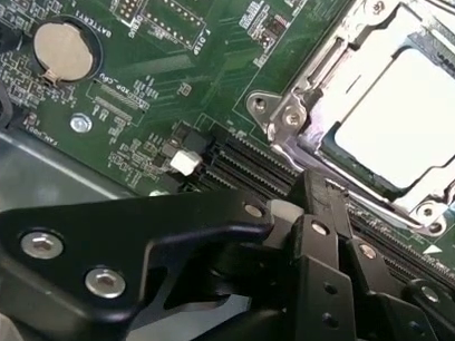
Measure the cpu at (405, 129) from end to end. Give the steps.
Actual span ≈ 4.5 cm
Opposite edges: (371, 171), (450, 76)
Span in pixels = √((450 - 371)² + (171 - 76)²) = 124 px
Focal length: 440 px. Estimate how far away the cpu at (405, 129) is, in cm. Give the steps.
Depth = focal length × actual span / span in pixels = 440 × 4.5 / 124 = 16.0 cm
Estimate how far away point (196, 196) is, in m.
0.10
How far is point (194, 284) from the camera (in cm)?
10.6
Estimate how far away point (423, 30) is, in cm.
15.0
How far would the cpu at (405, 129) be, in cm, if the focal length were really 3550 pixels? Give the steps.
Depth = focal length × actual span / span in pixels = 3550 × 4.5 / 124 = 128.8 cm
